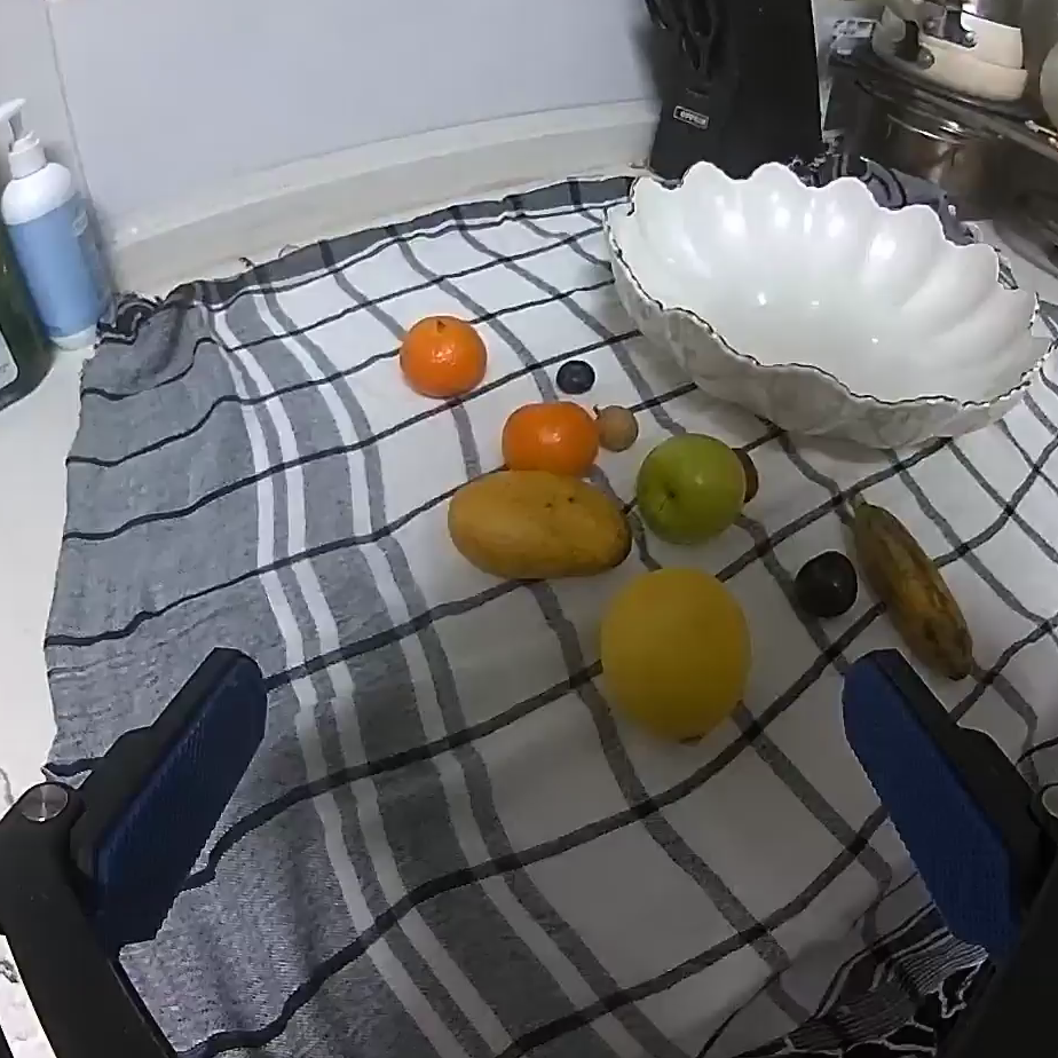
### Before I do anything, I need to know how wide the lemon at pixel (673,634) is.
Approx. 5.2 cm

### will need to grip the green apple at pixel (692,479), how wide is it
Approx. 4.8 cm

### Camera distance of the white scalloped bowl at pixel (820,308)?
Approx. 46.6 cm

